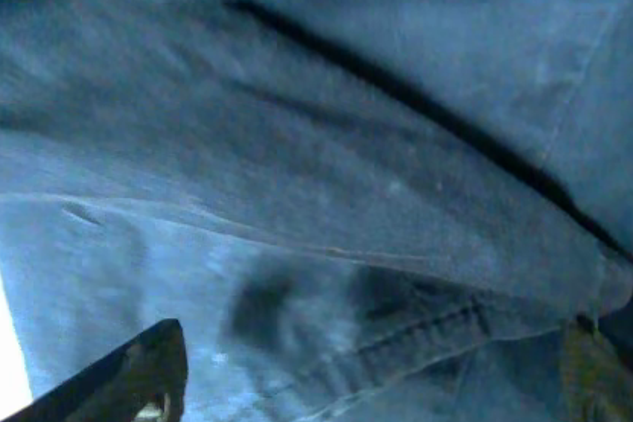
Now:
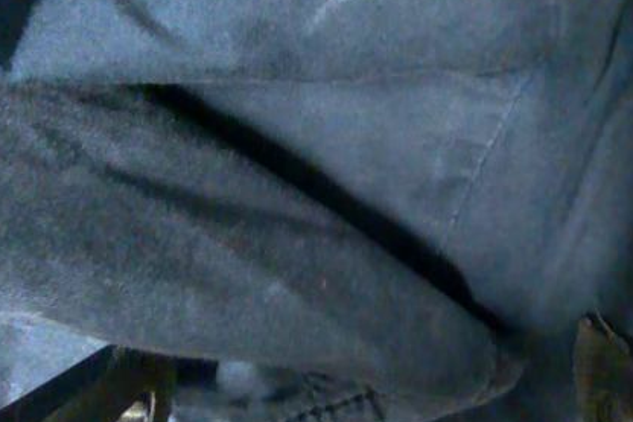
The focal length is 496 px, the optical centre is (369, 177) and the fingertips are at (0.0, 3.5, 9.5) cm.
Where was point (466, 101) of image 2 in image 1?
[570, 0]
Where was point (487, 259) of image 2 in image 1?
[592, 166]
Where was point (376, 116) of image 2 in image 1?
[476, 26]
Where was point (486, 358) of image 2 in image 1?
[595, 267]
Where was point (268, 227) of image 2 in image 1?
[382, 134]
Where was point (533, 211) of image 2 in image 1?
out of view
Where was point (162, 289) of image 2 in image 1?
[297, 182]
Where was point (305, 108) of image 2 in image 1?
[404, 25]
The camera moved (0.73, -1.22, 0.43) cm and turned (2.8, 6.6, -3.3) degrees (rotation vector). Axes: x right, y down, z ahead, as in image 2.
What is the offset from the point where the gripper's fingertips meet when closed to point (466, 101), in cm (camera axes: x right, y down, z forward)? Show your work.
Same point in image 1: (570, 0)
Lens distortion: small
Without the rotation = (570, 0) rotated by (-2.8, -6.6, 3.3) degrees = (512, 43)
Parallax in y = 43 - 101 = -58 px
Pixels from centre = 43 - 177 = -134 px
Depth = (focal length × move down - pixels from centre × move ahead) / parallax = (496 × (-1.22) - (-134) × 0.43) / (-58) = (-605.12 - (-57.62)) / (-58) = -547.5 / (-58) = 9.4 cm
Right of the camera = (x - centre x) × depth / focal length = (466 - 369) × 9.4 / 496 = 1.8 cm
Down from the camera = (y - centre y) × depth / focal length = (101 - 177) × 9.4 / 496 = -1.4 cm
Offset = (right, down, depth) - fingertips = (1.8, -1.4, 9.4) - (0.0, 3.5, 9.5) = (1.8, -4.9, -0.1) cm
Between the fingers? no
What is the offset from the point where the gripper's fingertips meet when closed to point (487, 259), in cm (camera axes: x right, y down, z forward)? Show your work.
Same point in image 1: (592, 166)
Lens distortion: small
Without the rotation = (592, 166) rotated by (-2.8, -6.6, 3.3) degrees = (526, 201)
Parallax in y = 201 - 259 = -58 px
Pixels from centre = 201 - 177 = 24 px
Depth = (focal length × move down - pixels from centre × move ahead) / parallax = (496 × (-1.22) - 24 × 0.43) / (-58) = (-605.12 - 10.32) / (-58) = -615.44 / (-58) = 10.6 cm
Right of the camera = (x - centre x) × depth / focal length = (487 - 369) × 10.6 / 496 = 2.5 cm
Down from the camera = (y - centre y) × depth / focal length = (259 - 177) × 10.6 / 496 = 1.8 cm
Offset = (right, down, depth) - fingertips = (2.5, 1.8, 10.6) - (0.0, 3.5, 9.5) = (2.5, -1.7, 1.1) cm
Between the fingers? no
